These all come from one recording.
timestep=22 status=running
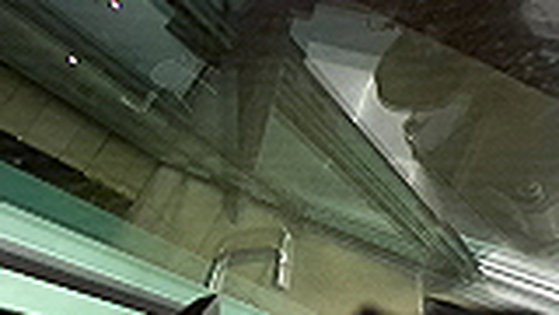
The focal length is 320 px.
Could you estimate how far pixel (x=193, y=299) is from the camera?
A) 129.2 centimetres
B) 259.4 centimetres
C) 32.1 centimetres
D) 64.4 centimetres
D
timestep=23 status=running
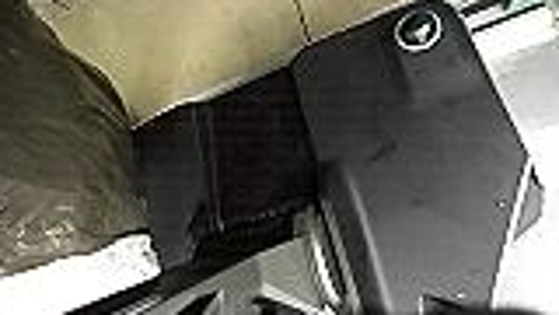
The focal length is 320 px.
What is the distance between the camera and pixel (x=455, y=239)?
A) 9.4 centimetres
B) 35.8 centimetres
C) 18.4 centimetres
B
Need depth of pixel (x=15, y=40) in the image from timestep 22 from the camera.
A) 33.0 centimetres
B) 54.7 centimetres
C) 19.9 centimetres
C
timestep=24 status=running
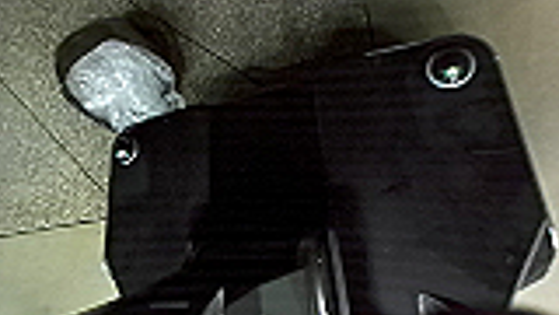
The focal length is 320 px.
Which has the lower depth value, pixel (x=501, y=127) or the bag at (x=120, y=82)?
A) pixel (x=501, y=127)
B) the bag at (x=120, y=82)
A
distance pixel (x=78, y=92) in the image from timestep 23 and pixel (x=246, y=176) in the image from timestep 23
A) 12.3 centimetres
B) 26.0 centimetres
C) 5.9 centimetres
B
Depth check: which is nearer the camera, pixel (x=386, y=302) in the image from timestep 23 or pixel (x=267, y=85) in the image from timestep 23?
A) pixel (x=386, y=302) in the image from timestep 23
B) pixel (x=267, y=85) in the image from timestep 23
A
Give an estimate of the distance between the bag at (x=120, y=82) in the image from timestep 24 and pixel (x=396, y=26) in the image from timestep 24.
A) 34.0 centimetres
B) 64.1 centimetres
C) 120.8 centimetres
B
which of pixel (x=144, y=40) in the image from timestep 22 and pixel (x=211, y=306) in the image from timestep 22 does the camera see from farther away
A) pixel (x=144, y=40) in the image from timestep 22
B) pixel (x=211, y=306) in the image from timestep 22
A
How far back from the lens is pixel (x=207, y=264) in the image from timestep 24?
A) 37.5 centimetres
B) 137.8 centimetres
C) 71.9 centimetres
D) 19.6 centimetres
A
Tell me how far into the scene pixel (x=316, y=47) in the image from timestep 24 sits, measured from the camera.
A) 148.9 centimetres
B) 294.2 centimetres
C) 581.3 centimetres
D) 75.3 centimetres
D
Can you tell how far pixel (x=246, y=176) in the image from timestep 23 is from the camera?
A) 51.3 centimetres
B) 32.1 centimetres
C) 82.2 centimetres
A
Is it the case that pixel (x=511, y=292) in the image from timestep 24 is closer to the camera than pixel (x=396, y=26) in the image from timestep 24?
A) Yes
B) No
A
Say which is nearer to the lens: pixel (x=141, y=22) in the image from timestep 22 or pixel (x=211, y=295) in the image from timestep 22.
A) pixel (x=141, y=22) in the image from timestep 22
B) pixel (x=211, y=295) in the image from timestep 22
B
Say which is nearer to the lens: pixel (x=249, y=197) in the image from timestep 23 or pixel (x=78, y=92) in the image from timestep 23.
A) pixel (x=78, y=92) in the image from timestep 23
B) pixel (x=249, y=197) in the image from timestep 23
A
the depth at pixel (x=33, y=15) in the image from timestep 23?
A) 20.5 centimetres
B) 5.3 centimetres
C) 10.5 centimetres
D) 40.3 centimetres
D
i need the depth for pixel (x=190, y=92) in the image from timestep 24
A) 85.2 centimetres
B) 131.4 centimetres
A
